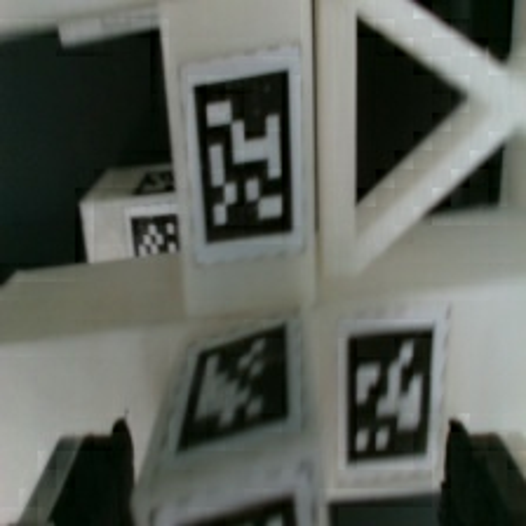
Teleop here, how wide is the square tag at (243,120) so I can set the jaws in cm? Approximately 2.3 cm.
